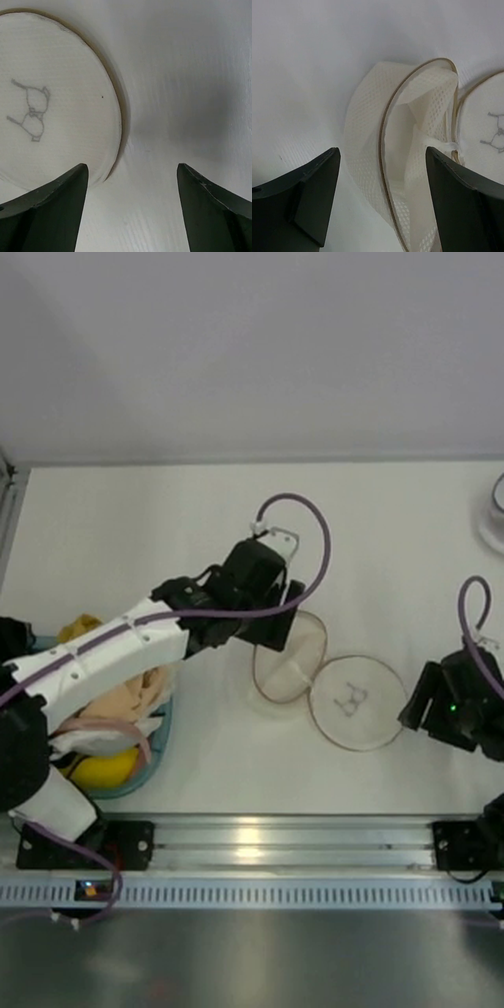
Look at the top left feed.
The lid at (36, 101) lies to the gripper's left.
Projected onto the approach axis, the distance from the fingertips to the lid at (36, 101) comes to 2.6 inches.
